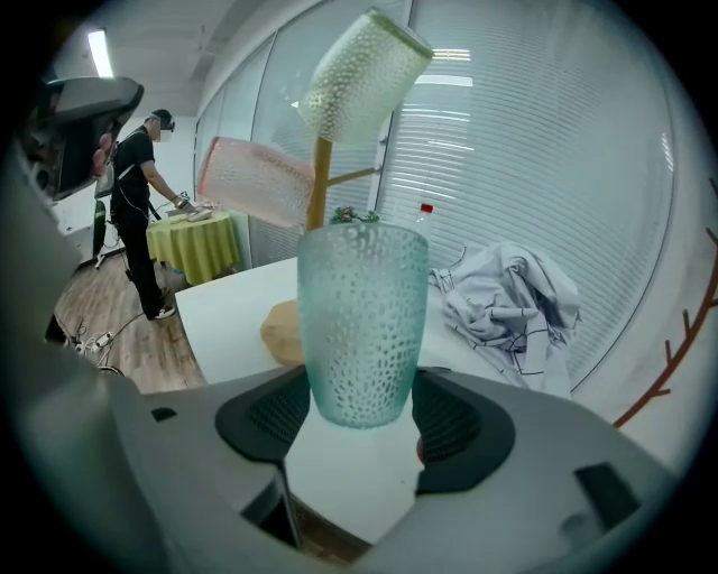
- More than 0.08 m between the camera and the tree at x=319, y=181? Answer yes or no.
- Yes.
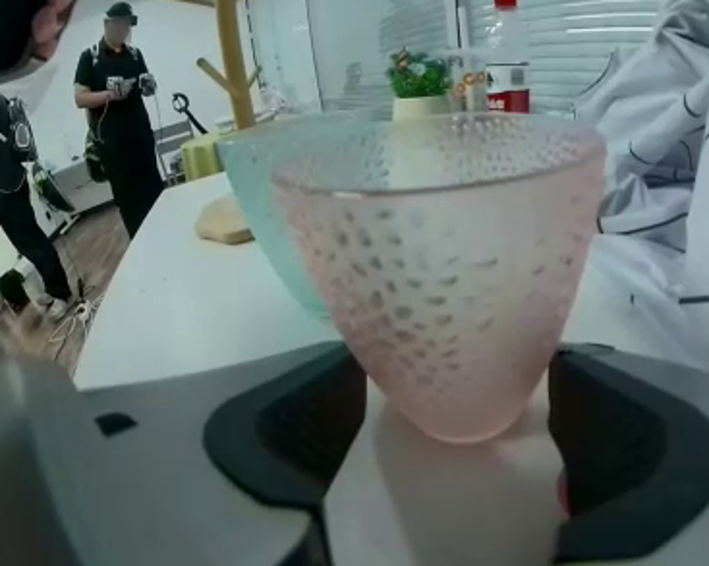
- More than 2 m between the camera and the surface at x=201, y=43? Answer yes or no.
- Yes.
